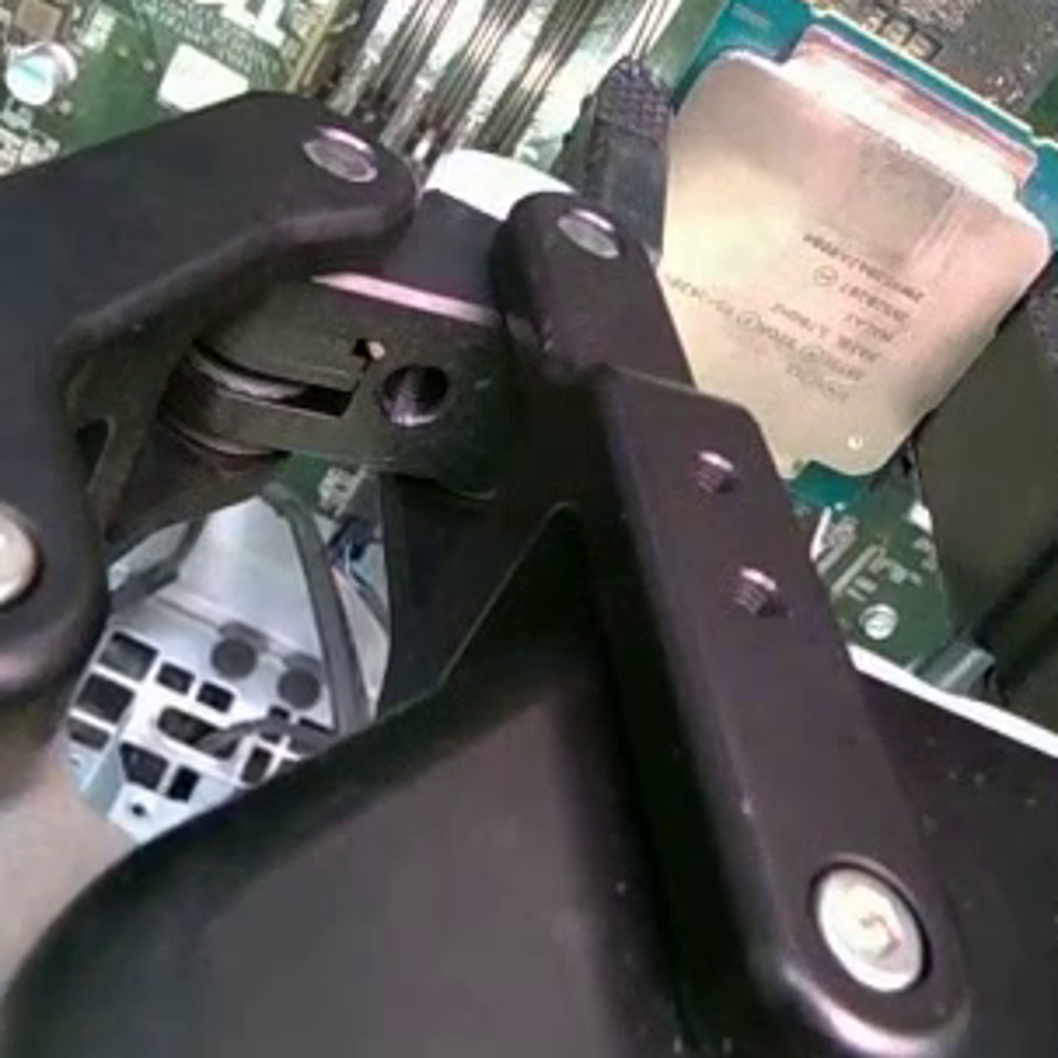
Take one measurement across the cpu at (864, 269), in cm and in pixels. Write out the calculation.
True span ~ 4.1 cm
Edges: (667, 151), (985, 342)
Span in pixels = sqrt((985 - 667)**2 + (342 - 151)**2) = 371 px
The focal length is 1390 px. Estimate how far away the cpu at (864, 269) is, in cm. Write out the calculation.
Distance from the camera = focal length * true span / span in pixels = 1390 * 4.1 / 371 = 15.4 cm
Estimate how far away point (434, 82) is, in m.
0.23
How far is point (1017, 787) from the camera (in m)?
0.09
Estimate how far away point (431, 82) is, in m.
0.23
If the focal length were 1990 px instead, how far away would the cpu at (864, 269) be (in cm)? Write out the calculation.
Distance from the camera = focal length * true span / span in pixels = 1990 * 4.1 / 371 = 22.0 cm
